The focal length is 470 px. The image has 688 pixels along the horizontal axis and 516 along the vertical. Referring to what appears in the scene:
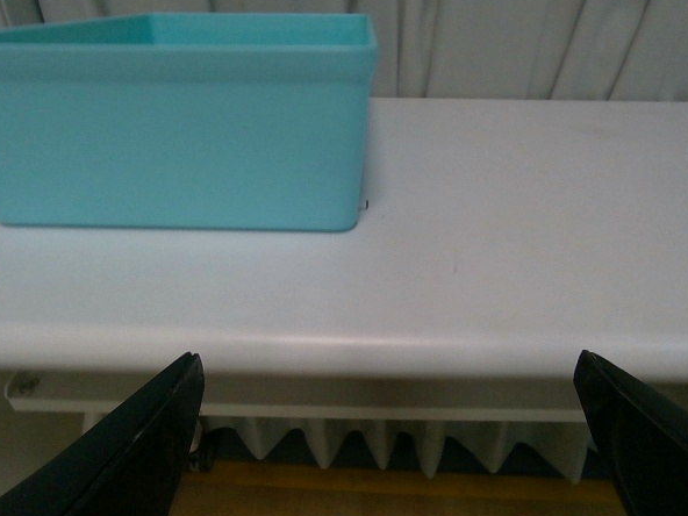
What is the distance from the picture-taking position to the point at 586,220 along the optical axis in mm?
352

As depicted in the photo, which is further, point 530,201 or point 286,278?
point 530,201

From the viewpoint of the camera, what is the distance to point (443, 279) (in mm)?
272

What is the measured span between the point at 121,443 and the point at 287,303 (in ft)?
0.580

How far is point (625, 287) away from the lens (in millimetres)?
273

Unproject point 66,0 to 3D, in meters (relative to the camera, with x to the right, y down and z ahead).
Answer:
(-0.324, -0.301, 0.534)

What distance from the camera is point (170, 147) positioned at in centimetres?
27.9

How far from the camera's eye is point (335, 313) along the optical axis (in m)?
0.243

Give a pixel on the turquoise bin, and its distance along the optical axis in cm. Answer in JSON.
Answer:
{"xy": [177, 137], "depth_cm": 27.5}

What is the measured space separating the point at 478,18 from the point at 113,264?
0.495m

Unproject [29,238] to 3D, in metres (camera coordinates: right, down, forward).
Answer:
(-0.201, -0.012, 0.292)

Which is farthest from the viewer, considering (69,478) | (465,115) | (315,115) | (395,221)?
(465,115)

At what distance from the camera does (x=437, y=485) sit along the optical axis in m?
0.883

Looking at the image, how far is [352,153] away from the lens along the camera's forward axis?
11.21 inches

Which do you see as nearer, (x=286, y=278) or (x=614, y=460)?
(x=614, y=460)

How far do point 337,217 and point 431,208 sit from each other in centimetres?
8.0

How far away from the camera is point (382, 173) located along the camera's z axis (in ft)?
1.342

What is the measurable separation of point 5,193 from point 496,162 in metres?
0.396
